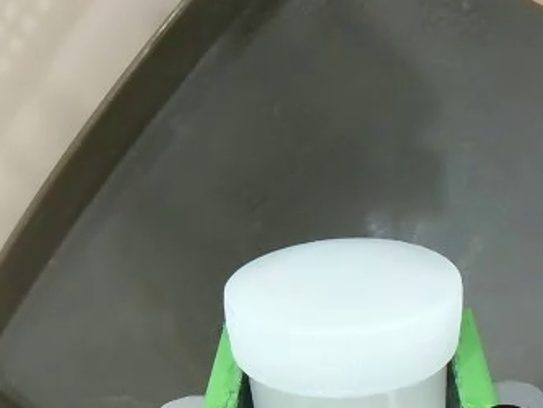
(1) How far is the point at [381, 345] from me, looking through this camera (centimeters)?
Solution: Approximately 10.8 cm.
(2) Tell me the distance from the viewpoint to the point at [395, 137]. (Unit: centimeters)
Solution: I'd estimate 25.6 cm.
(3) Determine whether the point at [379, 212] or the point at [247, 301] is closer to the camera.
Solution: The nearer one is the point at [247, 301].
